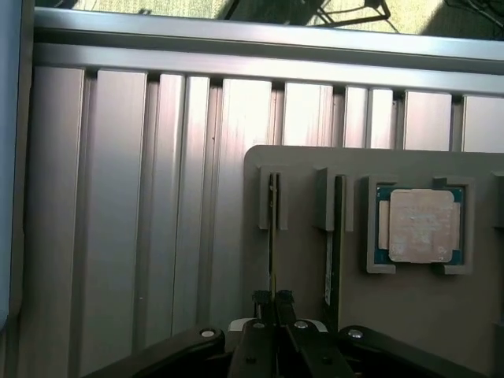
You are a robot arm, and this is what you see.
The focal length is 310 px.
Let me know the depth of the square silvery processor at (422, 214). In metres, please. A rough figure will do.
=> Along the camera's viewing axis, the square silvery processor at (422, 214) is 0.18 m out.
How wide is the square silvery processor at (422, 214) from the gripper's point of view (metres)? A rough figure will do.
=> The true width of the square silvery processor at (422, 214) is 0.04 m.
